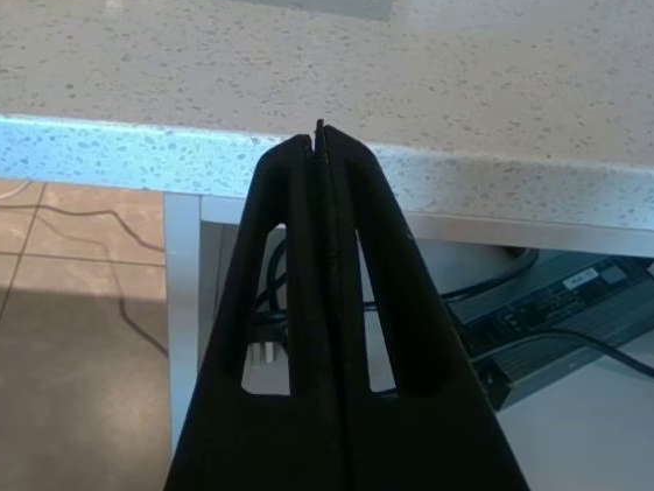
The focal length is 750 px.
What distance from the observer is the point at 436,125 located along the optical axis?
12.60 inches

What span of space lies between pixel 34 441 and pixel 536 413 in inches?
27.09

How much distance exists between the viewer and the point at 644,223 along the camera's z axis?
339 mm

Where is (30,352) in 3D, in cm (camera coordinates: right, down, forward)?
(-43.3, 15.6, 107.4)

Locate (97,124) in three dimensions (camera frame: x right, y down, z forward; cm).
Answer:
(-9.5, -5.0, 29.9)

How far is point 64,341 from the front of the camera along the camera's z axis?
3.587 feet

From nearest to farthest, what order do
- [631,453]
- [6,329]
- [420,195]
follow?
[420,195], [631,453], [6,329]

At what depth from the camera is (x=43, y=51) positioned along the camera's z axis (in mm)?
327

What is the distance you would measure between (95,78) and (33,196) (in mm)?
1010

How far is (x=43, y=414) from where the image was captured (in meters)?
1.021

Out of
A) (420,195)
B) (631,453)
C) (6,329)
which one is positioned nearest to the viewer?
(420,195)

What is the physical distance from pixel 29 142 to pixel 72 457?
793mm

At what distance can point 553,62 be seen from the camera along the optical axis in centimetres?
36.0

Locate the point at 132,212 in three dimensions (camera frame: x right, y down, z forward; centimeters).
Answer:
(-34.2, -5.8, 129.2)

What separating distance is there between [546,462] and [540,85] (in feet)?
1.134

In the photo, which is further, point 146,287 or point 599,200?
point 146,287

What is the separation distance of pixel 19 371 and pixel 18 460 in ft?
0.429

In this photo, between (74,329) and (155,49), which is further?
(74,329)

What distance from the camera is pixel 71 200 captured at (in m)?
1.260

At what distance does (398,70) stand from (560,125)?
74 mm

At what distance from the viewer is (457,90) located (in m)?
0.337

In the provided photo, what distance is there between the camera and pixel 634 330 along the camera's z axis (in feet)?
2.144
